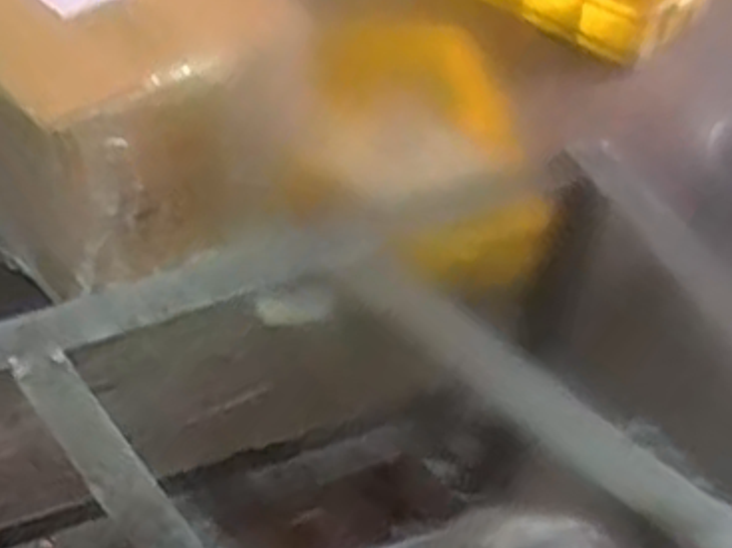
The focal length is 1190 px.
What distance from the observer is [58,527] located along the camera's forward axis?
2.468 feet

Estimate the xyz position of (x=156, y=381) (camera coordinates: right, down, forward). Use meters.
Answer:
(-0.178, 0.092, 1.011)

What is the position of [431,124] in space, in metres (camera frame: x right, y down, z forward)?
(0.071, -0.161, 1.287)

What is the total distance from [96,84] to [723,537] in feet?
2.171

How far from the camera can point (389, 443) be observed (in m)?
0.842

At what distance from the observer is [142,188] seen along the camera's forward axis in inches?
41.19

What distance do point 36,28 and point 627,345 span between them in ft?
1.896

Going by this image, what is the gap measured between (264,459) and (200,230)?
1.264 ft

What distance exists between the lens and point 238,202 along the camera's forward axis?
113.1 centimetres

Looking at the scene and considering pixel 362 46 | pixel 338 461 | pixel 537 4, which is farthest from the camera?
pixel 537 4

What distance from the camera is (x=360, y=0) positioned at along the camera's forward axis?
5.538ft

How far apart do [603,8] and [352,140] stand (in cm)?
37.2

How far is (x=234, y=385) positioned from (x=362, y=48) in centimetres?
42.6

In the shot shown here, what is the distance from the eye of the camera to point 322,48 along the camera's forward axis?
130.5cm

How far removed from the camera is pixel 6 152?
105.3 cm

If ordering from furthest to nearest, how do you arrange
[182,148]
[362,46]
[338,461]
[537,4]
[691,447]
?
[537,4]
[362,46]
[182,148]
[691,447]
[338,461]

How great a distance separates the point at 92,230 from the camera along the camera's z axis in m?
1.022

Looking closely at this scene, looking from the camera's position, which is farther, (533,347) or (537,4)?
(537,4)

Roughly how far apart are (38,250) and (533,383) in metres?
0.653

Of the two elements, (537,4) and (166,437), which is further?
(537,4)

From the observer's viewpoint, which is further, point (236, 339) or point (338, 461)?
point (236, 339)

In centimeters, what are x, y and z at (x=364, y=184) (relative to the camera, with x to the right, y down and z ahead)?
(-0.2, -10.1, 134.3)

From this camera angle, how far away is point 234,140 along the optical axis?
3.555 feet
